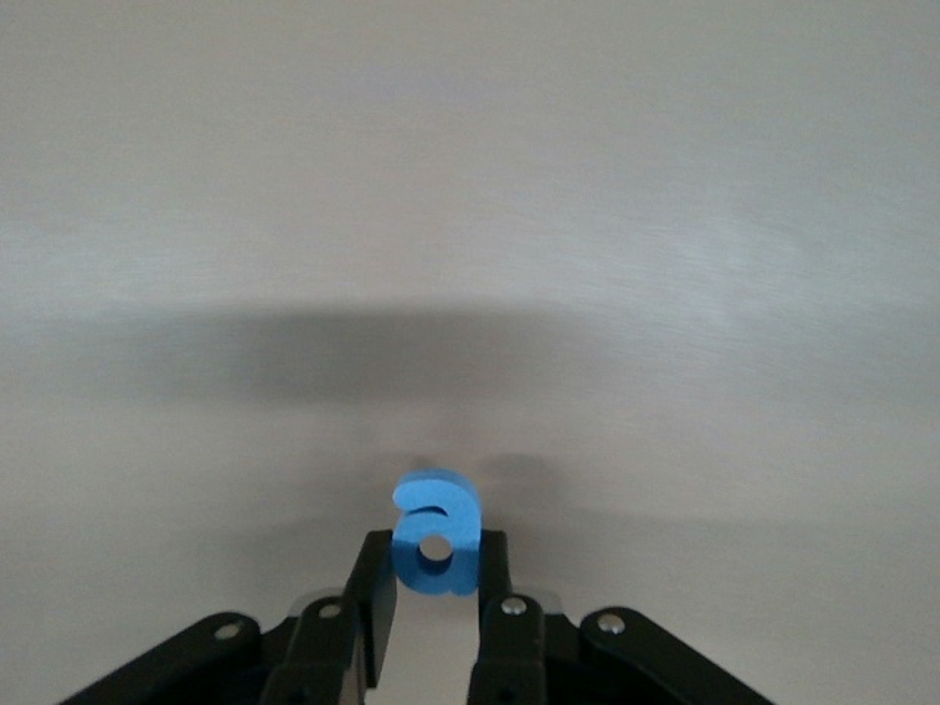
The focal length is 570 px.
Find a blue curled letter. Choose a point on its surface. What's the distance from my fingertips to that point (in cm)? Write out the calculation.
Where the fingertips would meet: pixel (435, 561), depth ≈ 16.4 cm
Blue curled letter: pixel (438, 500), depth ≈ 14.4 cm
Ahead = object depth − fingertip depth = 14.4 − 16.4 = -2.0 cm
Right of the fingertips ≈ 0.2 cm
Down from the fingertips ≈ -2.3 cm
Total distance = √(ahead² + right² + down²) = √((-2.0)² + 0.2² + (-2.3)²) = 3.1 cm
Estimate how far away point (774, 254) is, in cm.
16.9
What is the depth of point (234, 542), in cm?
18.8
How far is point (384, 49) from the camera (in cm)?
17.3
